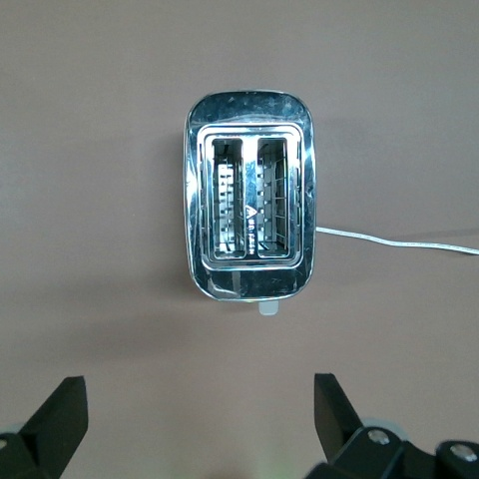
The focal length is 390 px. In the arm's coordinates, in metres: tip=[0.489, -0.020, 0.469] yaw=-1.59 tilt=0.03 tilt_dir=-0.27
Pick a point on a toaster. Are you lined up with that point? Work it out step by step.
Toaster: pixel (250, 210)
Spot straight below the gripper: (212, 270)
Offset right in the picture ≈ 0.047 m
Offset up in the picture ≈ 0.070 m
Picture right, in the arm's axes = (cos(yaw), sin(yaw)) = (cos(-1.59), sin(-1.59)) = (-0.019, -1.000)
Picture up, in the arm's axes = (-sin(yaw), cos(yaw)) = (1.000, -0.019)
Move = offset right × picture right + offset up × picture up = 0.047 × (-0.019, -1.000) + 0.070 × (1.000, -0.019) = (0.069, -0.048) m
Goal = tip + move = (0.489, -0.020) + (0.069, -0.048) = (0.558, -0.068) m
Length of the move = √(0.069² + (-0.048)²) = 0.084 m
Lined up (within 0.02 m)? 0.084 ≥ 0.02, so no
